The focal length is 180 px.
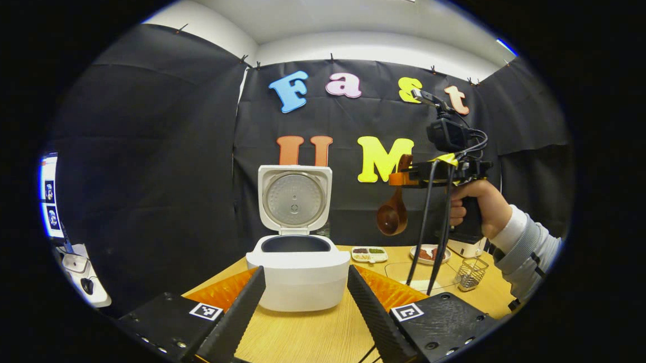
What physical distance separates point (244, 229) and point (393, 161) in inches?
37.12

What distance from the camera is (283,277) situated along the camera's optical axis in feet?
0.90

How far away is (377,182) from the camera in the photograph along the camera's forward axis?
3.020ft

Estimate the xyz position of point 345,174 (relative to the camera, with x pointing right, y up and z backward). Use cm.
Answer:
(12.1, 4.2, -93.8)

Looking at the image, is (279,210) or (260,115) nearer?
(279,210)

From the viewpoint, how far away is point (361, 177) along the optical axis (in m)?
0.93

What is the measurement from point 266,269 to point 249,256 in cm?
4.9

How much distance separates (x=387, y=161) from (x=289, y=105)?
682 millimetres

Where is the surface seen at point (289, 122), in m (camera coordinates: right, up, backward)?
(-0.192, 0.394, -0.983)

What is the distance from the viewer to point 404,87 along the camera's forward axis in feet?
3.04

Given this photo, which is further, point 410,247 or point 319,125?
point 319,125

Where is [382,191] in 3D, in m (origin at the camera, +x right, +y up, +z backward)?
(0.319, -0.056, -0.915)

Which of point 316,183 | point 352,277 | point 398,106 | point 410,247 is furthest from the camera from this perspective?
point 398,106

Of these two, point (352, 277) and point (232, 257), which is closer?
point (352, 277)

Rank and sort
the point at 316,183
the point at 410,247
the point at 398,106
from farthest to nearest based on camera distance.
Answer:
the point at 398,106 > the point at 410,247 > the point at 316,183

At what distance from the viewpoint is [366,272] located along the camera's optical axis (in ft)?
0.41

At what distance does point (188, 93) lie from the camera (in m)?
0.60

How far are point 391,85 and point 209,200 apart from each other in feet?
4.29

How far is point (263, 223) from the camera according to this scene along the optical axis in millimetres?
515

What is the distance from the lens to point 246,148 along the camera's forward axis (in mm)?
953

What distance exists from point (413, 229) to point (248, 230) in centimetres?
92.6

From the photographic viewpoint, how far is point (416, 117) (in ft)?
3.04

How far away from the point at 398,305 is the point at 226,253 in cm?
100.2
